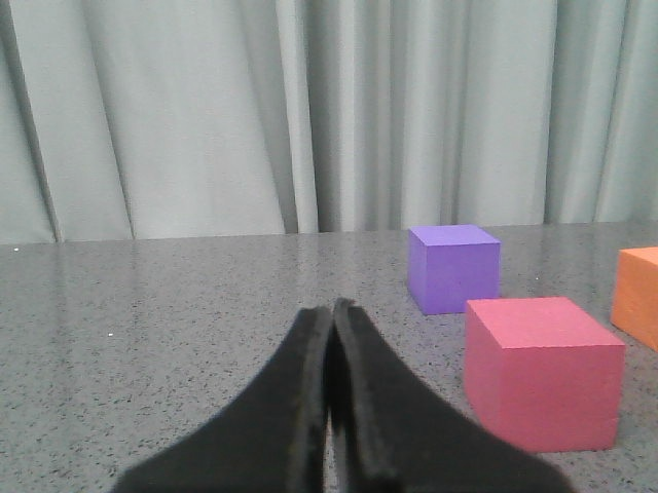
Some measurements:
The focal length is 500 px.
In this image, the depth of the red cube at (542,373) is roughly 0.244 m.
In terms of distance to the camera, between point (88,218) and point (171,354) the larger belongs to point (88,218).
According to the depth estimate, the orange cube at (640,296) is 0.362 m from the camera.
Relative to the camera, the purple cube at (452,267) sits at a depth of 0.406 m.
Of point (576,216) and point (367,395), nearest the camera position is point (367,395).
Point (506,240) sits 0.619 m from the camera.
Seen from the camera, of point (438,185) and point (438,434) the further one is point (438,185).
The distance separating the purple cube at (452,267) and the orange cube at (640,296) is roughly 0.130 m.
